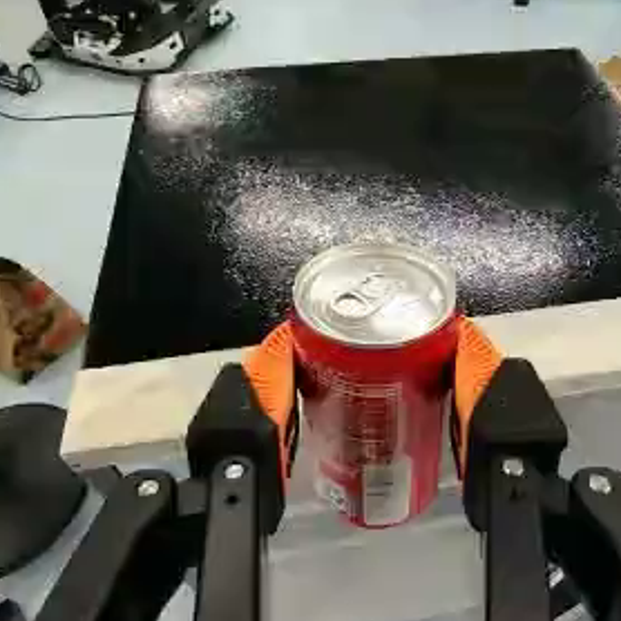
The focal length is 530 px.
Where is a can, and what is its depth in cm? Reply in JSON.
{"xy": [376, 304], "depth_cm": 16.9}
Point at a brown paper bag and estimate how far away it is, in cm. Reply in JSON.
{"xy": [18, 322], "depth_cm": 106.2}
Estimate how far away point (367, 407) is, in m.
0.169
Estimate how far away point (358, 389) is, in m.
0.165
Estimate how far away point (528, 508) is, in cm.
11.6
